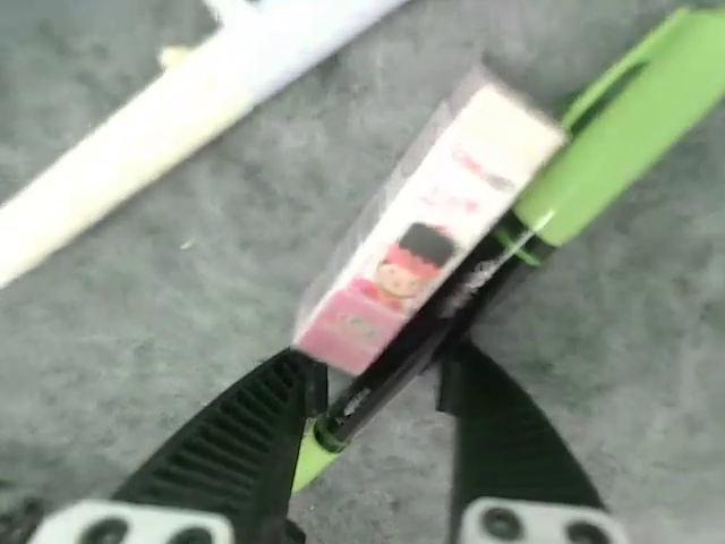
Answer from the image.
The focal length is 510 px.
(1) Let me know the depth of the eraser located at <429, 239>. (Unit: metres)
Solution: roughly 0.085 metres
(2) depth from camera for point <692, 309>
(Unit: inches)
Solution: roughly 4.3 inches
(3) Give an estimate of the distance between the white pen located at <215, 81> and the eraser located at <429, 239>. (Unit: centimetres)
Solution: roughly 4.2 centimetres
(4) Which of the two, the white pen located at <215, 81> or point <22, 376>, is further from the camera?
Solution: point <22, 376>
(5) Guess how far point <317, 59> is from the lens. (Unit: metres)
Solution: roughly 0.082 metres
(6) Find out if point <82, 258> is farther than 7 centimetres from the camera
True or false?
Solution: true
